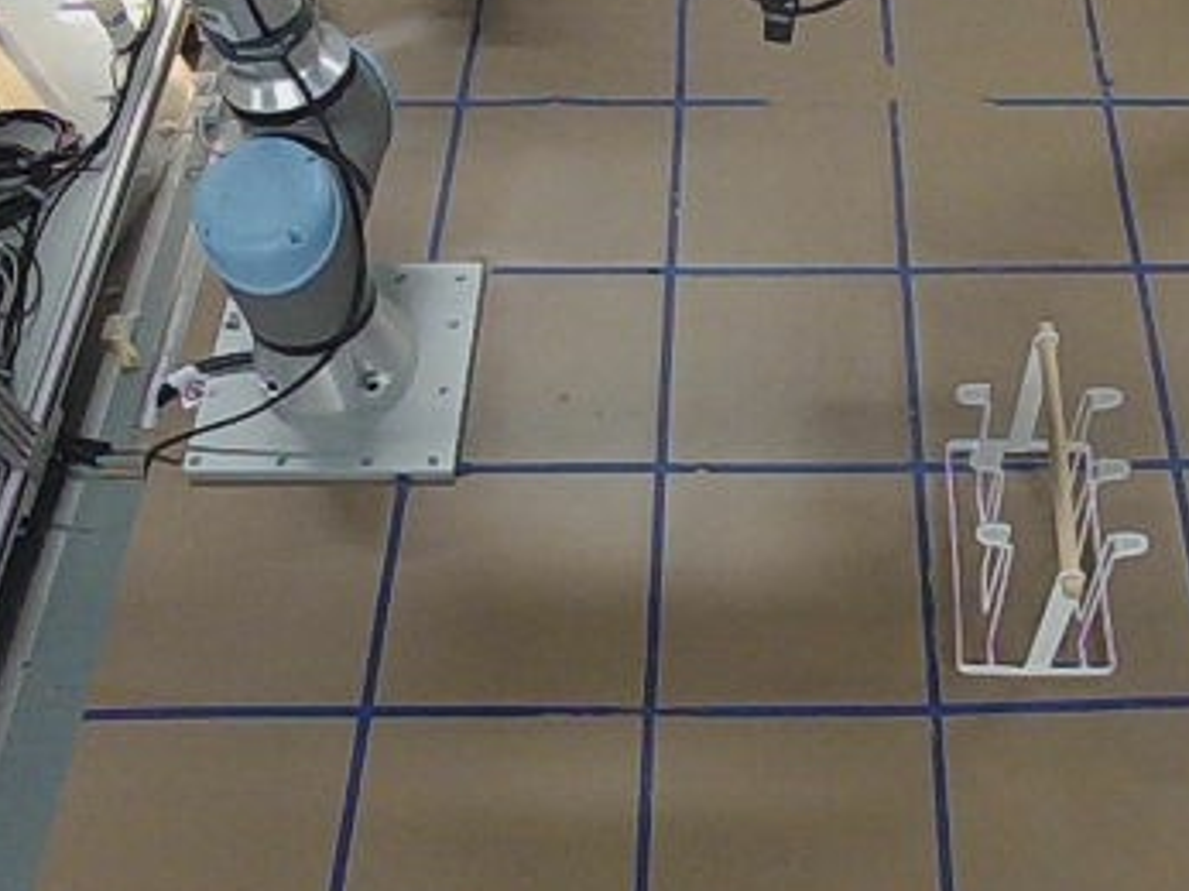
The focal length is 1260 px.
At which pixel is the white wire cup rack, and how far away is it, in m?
(1029, 553), 1.126 m
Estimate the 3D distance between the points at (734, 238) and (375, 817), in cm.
67.4
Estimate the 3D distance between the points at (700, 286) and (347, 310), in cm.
35.3
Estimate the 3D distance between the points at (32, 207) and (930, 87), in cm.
166.8
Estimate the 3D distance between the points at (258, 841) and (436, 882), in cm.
15.0
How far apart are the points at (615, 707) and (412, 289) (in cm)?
49.9
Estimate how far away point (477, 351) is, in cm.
124.4
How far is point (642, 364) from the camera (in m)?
1.240
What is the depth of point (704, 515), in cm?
115.3
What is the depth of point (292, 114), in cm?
106.7
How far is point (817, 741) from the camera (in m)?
1.049
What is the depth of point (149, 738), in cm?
105.3
